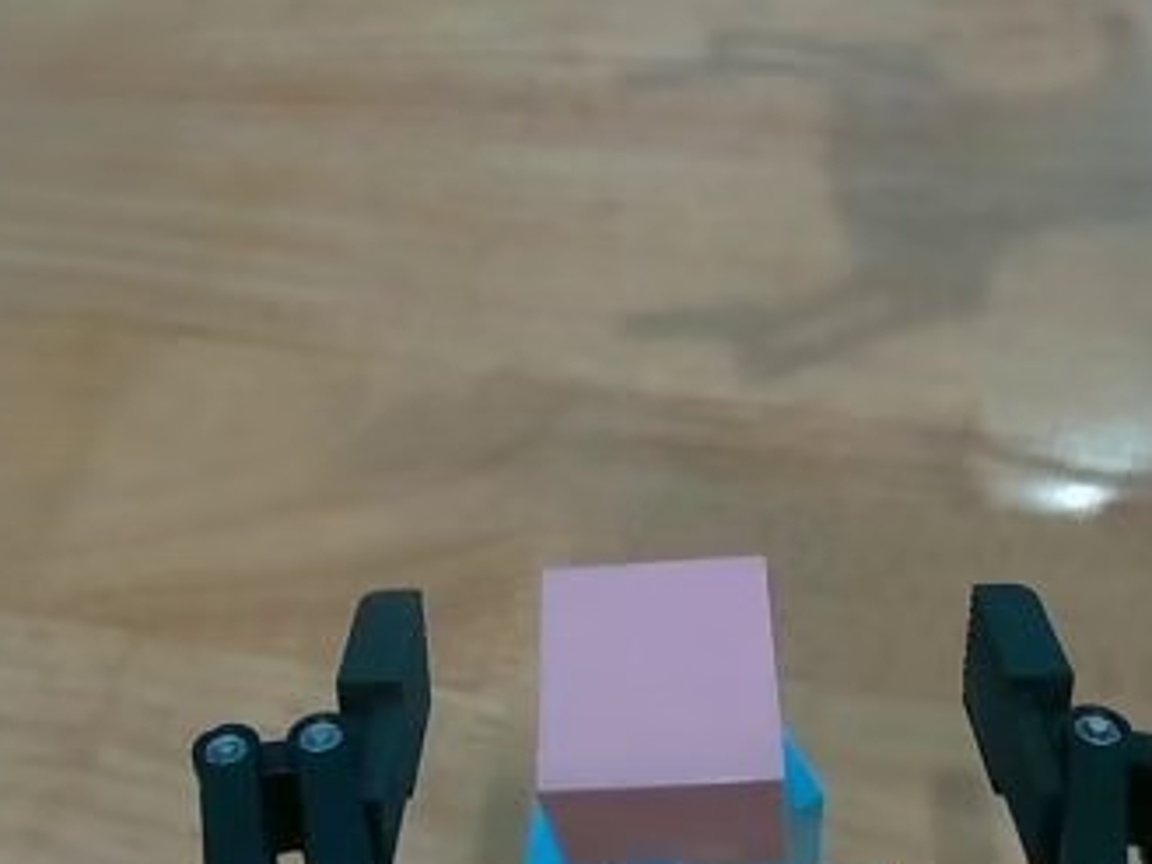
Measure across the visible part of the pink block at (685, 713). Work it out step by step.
Real span ≈ 2.9 cm
Edge pixels: (542, 718), (780, 710)
Span in pixels = √((780 - 542)² + (718 - 710)²) = 238 px
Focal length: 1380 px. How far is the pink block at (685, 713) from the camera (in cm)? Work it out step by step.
Distance = focal length × real span / span in pixels = 1380 × 2.9 / 238 = 16.8 cm
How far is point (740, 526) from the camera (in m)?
0.285
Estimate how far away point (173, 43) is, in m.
0.413
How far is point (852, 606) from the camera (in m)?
0.271
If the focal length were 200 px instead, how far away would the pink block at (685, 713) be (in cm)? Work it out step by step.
Distance = focal length × real span / span in pixels = 200 × 2.9 / 238 = 2.4 cm
